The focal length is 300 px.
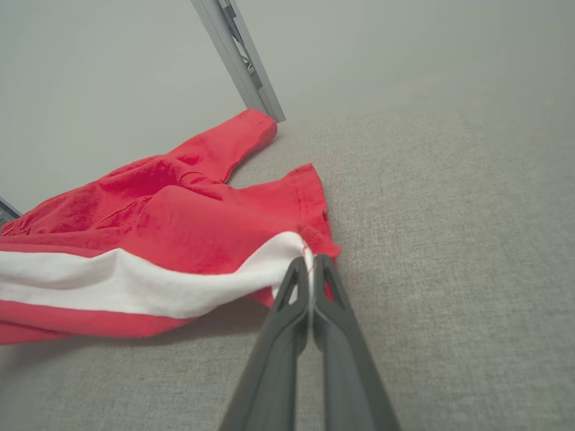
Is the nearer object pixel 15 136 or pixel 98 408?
pixel 98 408

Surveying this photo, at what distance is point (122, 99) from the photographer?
2.346 feet

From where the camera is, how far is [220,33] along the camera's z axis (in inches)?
23.66

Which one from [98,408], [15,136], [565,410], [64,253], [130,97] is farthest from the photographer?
[15,136]

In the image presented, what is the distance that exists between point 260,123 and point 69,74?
631mm

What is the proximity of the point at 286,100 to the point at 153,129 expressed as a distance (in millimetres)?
335

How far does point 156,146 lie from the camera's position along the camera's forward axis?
78.4 centimetres

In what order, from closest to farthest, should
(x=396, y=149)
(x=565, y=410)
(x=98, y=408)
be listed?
(x=565, y=410)
(x=98, y=408)
(x=396, y=149)

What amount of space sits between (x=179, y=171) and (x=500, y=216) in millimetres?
243

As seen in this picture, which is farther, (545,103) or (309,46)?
(309,46)

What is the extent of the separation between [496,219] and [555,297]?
0.047 meters

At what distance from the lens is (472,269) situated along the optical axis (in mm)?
124

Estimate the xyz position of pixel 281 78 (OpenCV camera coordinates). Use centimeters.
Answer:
(-1.1, -28.3, 63.5)

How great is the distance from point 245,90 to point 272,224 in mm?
575

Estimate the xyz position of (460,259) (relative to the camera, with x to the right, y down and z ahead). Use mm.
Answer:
(80, 20, 130)

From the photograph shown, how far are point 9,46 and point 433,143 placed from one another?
0.898 meters

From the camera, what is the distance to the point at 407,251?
14.5cm

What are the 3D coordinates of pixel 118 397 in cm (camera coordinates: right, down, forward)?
(-8.7, 9.3, 14.8)

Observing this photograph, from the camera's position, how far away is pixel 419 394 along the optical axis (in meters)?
0.096

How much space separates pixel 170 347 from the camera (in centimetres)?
15.7

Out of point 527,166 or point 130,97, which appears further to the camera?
point 130,97

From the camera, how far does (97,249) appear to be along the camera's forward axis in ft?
0.682

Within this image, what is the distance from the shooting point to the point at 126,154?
814 mm
